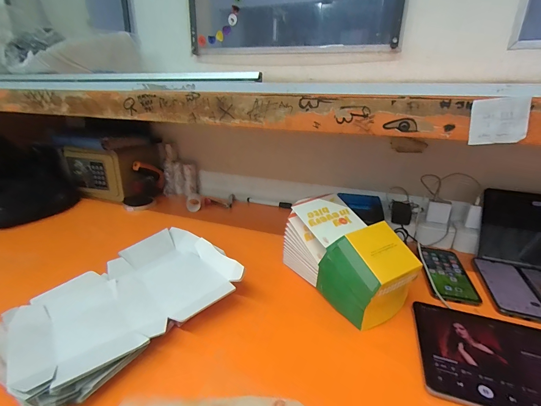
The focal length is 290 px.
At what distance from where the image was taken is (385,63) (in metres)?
0.678

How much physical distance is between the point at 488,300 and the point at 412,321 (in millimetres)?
166

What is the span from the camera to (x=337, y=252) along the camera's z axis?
1.498ft

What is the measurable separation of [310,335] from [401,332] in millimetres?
135

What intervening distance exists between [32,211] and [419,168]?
1.072m

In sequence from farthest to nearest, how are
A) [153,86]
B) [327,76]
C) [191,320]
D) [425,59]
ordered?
1. [327,76]
2. [425,59]
3. [153,86]
4. [191,320]

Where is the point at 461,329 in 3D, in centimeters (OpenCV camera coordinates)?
(28.6, 19.1, 43.4)

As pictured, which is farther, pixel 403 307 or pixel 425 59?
pixel 425 59

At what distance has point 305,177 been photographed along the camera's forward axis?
3.033 ft

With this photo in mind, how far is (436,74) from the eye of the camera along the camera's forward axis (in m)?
0.645

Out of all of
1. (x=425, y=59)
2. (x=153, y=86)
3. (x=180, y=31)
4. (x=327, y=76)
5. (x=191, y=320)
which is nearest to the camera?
(x=191, y=320)

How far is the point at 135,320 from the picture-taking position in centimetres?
47.3

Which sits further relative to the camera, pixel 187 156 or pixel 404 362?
pixel 187 156

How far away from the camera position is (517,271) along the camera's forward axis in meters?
0.570

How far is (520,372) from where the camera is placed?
0.375 meters

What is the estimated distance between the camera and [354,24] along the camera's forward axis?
0.675m

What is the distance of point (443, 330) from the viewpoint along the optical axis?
0.433m

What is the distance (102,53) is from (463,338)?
95.2 centimetres

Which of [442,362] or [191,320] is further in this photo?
[191,320]

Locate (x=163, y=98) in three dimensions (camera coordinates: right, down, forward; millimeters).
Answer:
(-190, -185, 513)

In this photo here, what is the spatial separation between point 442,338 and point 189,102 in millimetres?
545

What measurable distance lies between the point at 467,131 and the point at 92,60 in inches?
31.57

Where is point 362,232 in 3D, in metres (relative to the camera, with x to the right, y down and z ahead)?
(0.144, 0.046, 0.453)
